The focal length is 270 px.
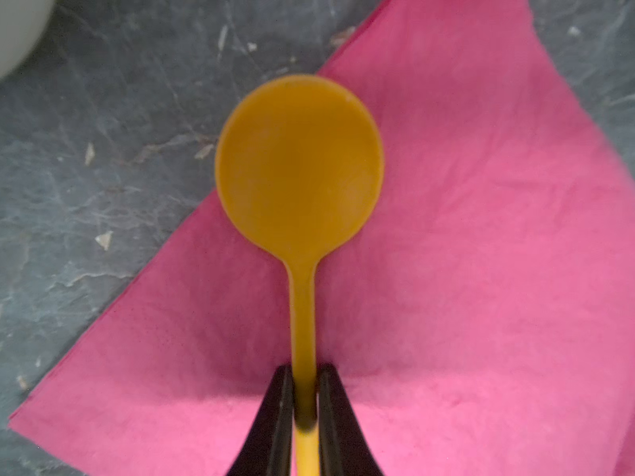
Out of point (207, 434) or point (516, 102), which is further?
point (207, 434)

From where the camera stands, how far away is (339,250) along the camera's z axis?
0.082 meters

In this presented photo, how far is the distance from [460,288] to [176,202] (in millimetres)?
92

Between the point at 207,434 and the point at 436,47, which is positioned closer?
the point at 436,47

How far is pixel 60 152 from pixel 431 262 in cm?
11.4

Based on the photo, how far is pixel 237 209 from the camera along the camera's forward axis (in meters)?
0.068

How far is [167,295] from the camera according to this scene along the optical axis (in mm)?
84

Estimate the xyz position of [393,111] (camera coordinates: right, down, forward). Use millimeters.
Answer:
(20, -31, 71)

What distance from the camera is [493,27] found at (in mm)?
67

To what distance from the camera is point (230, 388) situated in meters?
0.095

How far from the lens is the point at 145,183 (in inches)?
2.99

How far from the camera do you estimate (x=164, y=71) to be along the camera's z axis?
6.8 cm

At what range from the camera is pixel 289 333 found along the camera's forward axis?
0.292 feet

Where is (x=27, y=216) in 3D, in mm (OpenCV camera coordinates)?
(-89, -6, 77)

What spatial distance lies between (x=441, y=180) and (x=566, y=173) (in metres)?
0.035

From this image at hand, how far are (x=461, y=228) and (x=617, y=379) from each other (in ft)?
0.263
